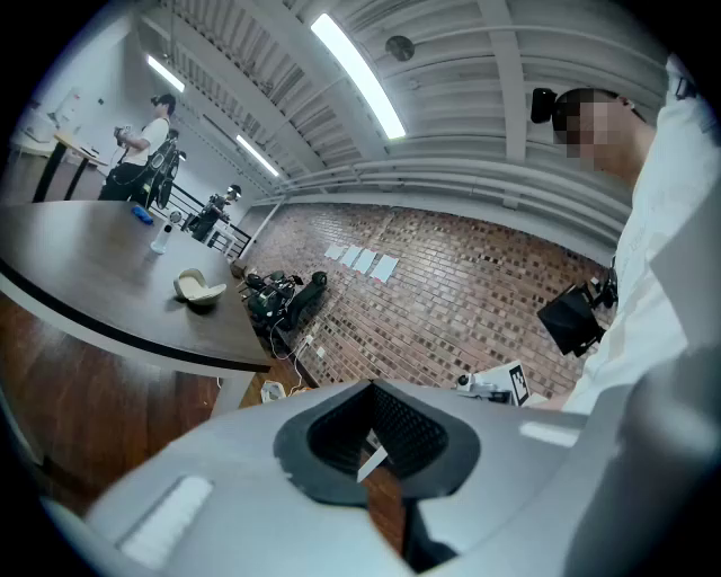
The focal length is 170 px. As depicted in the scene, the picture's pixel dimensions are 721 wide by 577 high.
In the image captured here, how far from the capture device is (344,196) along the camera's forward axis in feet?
8.830

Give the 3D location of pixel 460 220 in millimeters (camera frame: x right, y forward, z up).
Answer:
(984, 1531, 719)

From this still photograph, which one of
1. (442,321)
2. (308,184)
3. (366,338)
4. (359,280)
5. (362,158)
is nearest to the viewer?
(442,321)

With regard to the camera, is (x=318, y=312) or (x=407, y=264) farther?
(x=318, y=312)

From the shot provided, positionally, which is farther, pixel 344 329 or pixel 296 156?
pixel 296 156

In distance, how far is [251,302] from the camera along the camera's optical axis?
160.1 cm

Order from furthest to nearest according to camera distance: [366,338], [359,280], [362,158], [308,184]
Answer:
[308,184] → [362,158] → [359,280] → [366,338]

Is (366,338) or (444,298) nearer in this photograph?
(444,298)

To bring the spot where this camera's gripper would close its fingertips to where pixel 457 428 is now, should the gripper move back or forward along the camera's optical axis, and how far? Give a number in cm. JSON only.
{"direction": "back", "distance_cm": 6.4}

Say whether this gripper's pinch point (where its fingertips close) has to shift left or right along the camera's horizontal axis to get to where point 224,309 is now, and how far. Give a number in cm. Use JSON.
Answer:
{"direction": "left", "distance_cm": 43.9}

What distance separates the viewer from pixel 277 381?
4.806 feet

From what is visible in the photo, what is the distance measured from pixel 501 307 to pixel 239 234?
5.459m

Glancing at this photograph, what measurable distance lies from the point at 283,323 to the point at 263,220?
357.0cm

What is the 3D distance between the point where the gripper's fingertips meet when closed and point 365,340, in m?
1.466

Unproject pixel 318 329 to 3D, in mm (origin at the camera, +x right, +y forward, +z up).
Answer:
(-502, 1820, -433)

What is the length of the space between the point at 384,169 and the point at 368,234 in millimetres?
950

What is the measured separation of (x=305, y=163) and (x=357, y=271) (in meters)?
2.517

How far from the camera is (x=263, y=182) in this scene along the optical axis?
4290 millimetres

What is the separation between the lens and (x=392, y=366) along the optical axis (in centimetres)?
131.6

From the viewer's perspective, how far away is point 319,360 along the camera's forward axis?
1.663 metres

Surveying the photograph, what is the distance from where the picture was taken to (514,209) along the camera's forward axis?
127.6cm

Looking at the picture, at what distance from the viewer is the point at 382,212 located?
209.2 centimetres

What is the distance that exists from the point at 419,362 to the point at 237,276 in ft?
12.841

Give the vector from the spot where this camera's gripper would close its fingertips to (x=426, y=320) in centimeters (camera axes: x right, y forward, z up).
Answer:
(50.5, 122.6, -19.3)

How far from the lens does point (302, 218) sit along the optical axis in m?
3.054

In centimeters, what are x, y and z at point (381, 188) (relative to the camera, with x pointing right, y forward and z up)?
(26.0, 228.3, 150.3)

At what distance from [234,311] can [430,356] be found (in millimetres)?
1268
